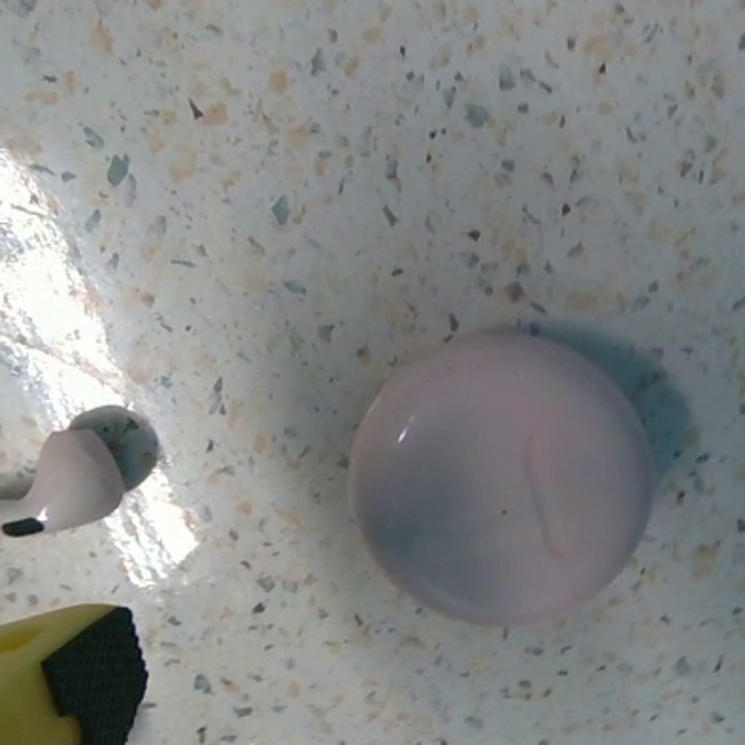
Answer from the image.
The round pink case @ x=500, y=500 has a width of 49 mm.
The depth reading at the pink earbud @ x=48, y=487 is 119 mm.
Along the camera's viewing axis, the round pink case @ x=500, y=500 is 119 mm out.
